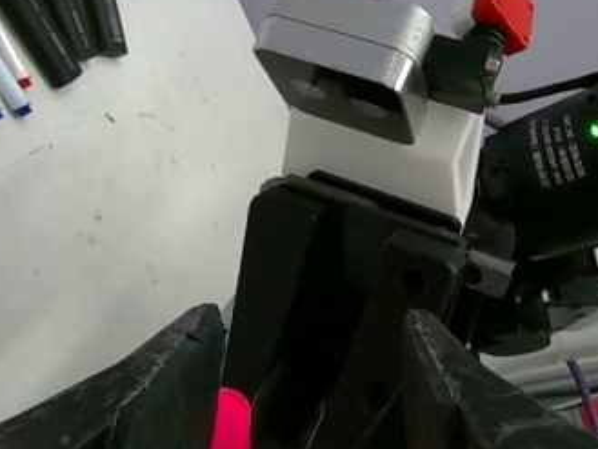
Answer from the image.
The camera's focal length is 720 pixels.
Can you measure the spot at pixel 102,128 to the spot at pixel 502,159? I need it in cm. ~27.6 centimeters
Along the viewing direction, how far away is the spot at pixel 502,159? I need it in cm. ~26.1 centimeters
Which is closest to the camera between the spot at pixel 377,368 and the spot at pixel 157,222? The spot at pixel 377,368
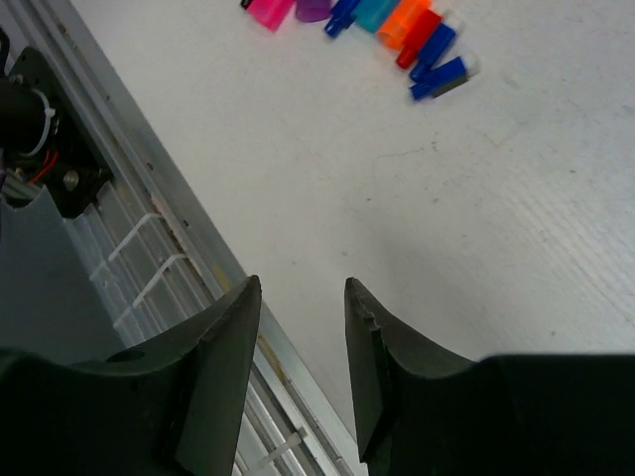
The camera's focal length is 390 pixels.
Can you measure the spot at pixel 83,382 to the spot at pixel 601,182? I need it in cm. ~23.7 centimeters
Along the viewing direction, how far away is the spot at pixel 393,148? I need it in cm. ~24.6 centimeters
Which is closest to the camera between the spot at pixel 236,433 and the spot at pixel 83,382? The spot at pixel 83,382
